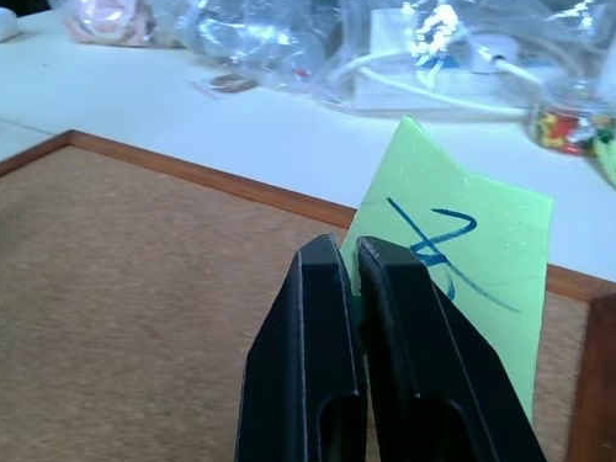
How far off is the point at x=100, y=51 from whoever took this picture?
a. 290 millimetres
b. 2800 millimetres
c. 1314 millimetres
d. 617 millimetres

d

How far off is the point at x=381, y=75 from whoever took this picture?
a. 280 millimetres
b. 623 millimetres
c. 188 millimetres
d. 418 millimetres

d

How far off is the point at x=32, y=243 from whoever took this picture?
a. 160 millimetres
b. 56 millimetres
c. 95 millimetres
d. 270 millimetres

d

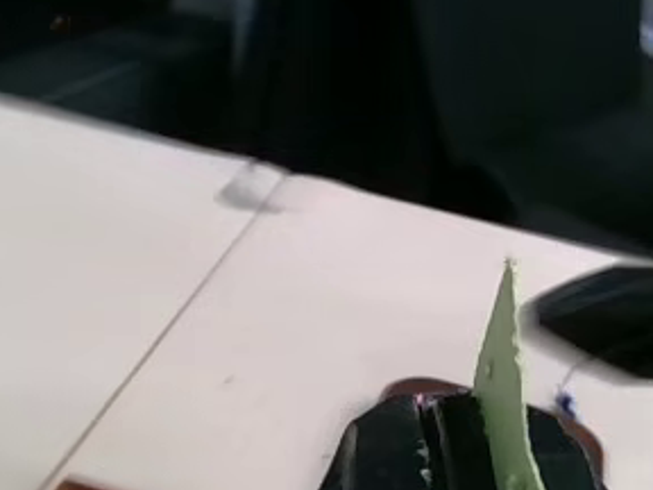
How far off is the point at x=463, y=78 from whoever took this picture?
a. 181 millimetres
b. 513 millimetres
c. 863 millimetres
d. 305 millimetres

c

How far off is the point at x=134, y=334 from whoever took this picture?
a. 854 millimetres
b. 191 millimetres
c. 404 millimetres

c

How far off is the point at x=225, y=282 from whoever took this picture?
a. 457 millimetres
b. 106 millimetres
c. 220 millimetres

a

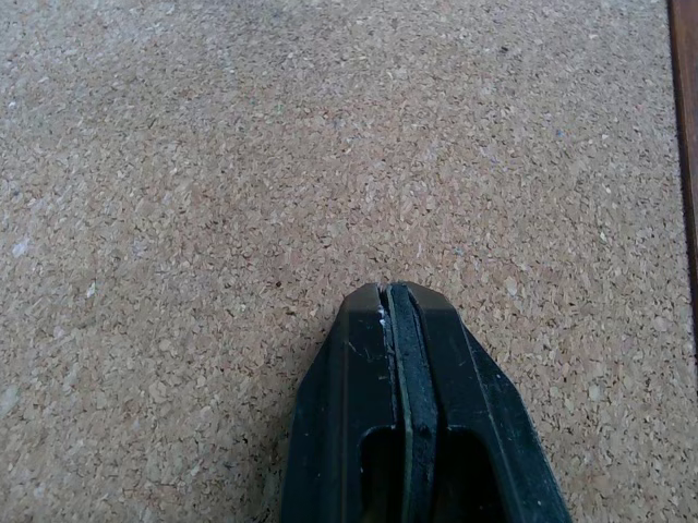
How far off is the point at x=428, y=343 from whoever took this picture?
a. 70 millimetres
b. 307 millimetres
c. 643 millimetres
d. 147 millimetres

a

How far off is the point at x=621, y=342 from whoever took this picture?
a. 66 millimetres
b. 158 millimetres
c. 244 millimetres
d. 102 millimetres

d

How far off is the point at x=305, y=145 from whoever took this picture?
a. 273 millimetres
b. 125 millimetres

b

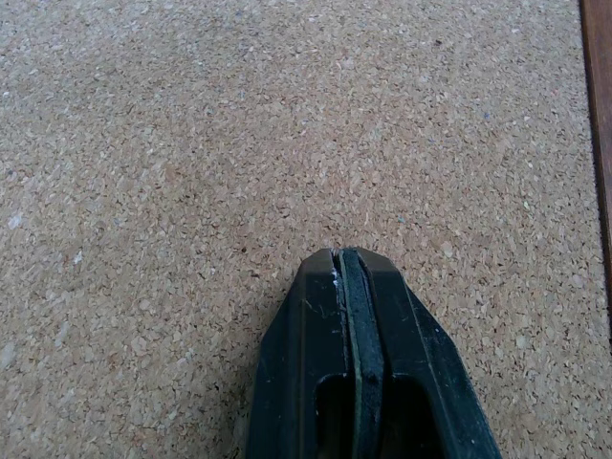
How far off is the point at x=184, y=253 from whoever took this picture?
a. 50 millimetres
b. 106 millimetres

b

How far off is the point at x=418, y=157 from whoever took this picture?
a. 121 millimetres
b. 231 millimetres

a

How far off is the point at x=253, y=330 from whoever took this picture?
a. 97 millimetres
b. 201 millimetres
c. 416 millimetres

a

